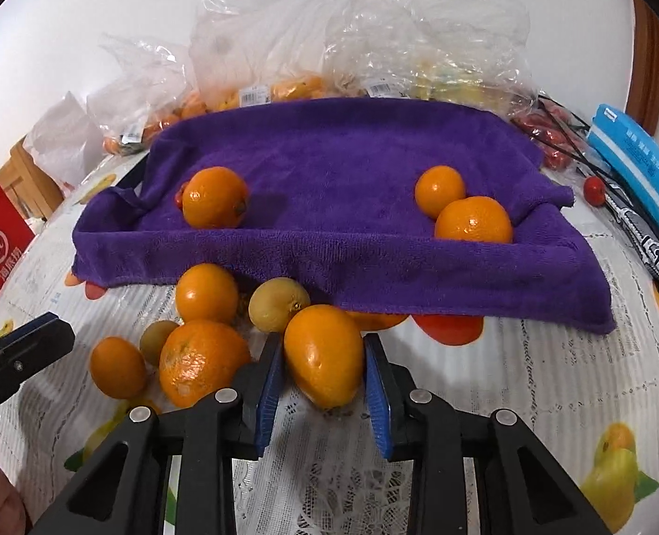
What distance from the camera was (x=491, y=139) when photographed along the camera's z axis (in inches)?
7.76

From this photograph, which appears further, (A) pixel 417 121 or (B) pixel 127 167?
(B) pixel 127 167

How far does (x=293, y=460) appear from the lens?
0.097m

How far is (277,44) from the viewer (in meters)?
0.252

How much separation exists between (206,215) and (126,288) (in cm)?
8.4

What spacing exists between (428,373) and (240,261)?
102 millimetres

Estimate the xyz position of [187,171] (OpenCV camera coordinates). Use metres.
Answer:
(-0.143, -0.097, 0.254)

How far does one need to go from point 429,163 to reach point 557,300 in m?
0.150

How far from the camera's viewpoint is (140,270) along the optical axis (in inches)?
6.12

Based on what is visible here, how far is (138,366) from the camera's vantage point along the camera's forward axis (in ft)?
0.365

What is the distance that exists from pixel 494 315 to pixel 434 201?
73mm

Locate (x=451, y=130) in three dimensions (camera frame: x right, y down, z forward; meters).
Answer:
(0.118, -0.131, 0.237)

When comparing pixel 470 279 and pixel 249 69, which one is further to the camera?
pixel 249 69

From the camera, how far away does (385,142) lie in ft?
0.814

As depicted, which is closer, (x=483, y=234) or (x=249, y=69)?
(x=483, y=234)

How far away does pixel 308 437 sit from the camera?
0.104m

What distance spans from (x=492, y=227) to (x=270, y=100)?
1.021 ft

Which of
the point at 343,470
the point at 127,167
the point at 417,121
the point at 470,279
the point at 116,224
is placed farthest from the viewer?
the point at 127,167

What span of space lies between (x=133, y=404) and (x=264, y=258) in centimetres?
10.7

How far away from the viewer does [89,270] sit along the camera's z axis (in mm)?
164

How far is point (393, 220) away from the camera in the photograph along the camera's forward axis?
0.175 m

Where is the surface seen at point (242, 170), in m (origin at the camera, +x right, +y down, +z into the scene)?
(-0.077, -0.086, 0.237)

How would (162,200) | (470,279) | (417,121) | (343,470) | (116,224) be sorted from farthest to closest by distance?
1. (417,121)
2. (162,200)
3. (116,224)
4. (470,279)
5. (343,470)
